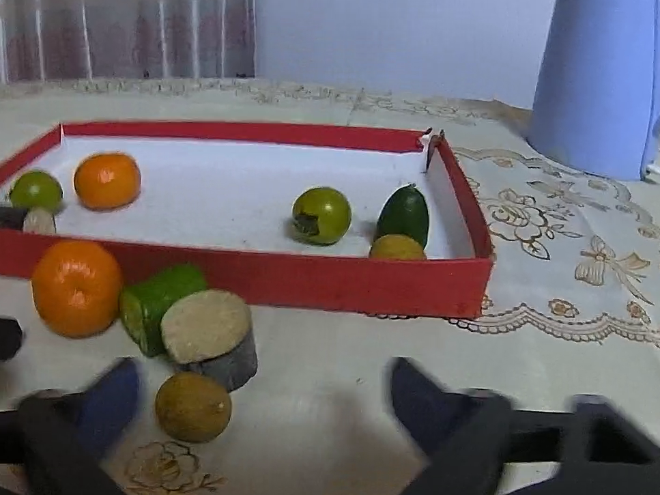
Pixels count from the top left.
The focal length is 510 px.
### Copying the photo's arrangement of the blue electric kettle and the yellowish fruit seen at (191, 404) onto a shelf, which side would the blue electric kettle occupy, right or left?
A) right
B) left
A) right

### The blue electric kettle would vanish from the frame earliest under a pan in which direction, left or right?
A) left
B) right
A) left

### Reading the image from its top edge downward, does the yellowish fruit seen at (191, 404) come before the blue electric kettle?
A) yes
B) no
B) no

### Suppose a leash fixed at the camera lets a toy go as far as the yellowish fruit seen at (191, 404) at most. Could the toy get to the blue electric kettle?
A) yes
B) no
B) no

